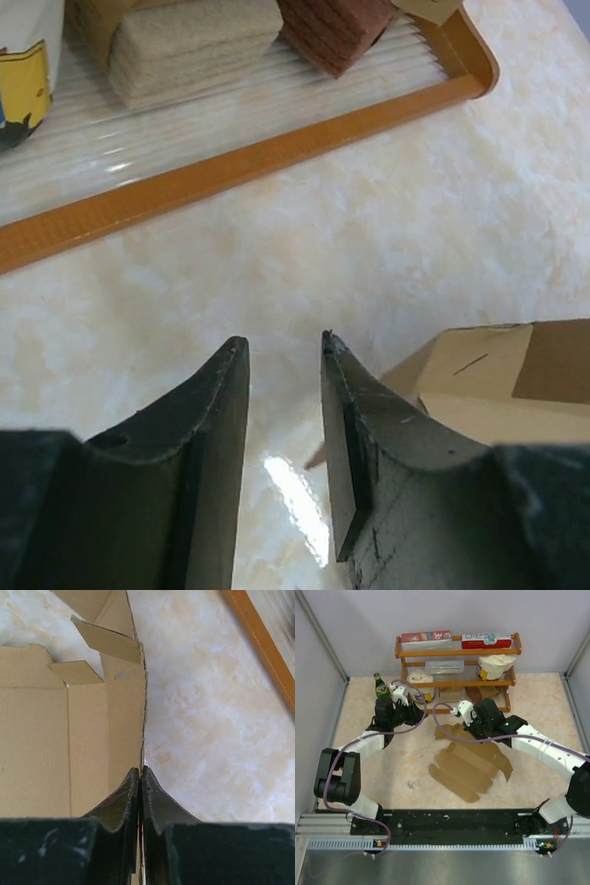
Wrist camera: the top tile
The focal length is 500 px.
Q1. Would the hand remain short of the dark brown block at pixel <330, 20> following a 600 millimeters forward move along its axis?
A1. No.

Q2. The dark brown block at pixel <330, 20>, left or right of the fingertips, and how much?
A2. Right by 30 millimeters.

